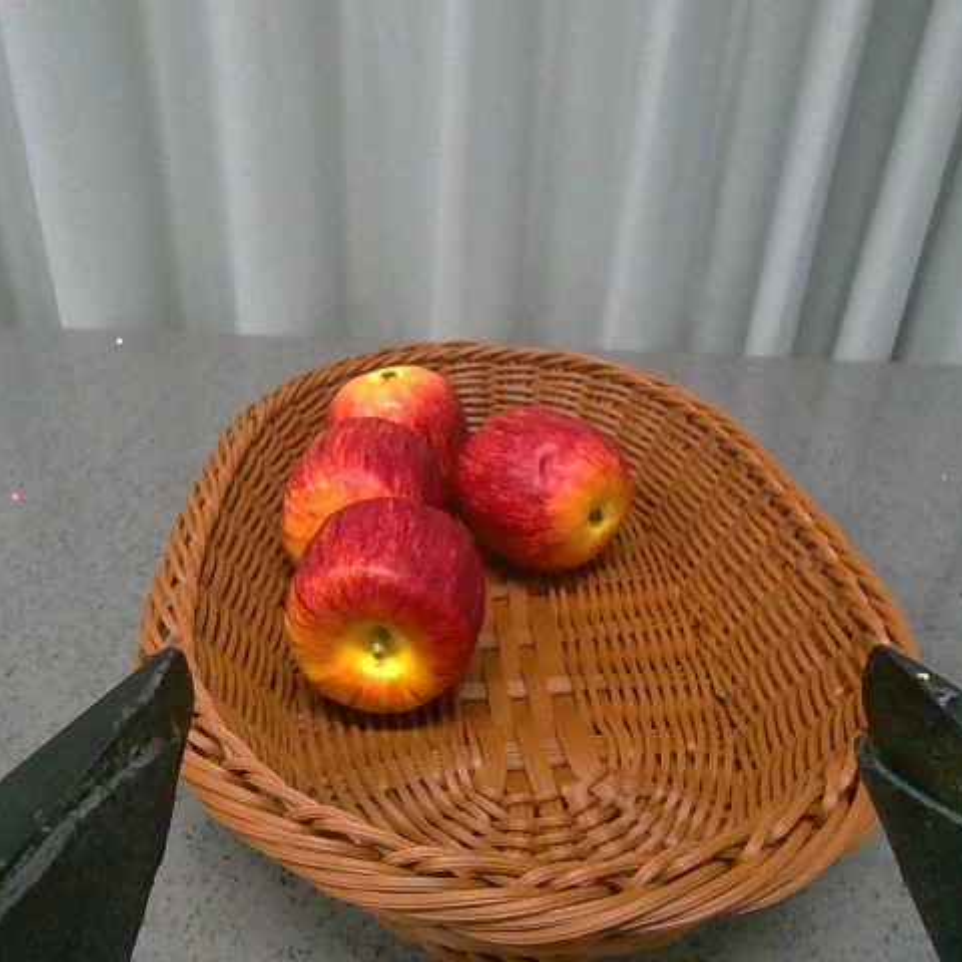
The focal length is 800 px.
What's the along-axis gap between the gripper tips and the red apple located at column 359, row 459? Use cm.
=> Around 19.6 centimeters to go.
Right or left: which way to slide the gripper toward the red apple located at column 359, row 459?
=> It's left for the red apple located at column 359, row 459.
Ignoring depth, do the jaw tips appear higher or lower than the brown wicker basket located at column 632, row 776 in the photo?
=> In the photo, the jaw tips appear higher than the brown wicker basket located at column 632, row 776.
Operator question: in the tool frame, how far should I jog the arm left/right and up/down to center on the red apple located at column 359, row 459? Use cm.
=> Move 4.0 centimeters to the left and 7.4 centimeters down.
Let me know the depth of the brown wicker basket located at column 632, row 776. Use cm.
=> Approximately 25.7 centimeters.
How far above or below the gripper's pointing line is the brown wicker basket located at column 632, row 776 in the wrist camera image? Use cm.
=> Shift 13.9 centimeters down to line up.
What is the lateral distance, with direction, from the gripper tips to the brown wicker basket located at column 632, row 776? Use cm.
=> It's 5.3 centimeters to the right.
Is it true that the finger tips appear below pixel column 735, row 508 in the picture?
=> Yes.
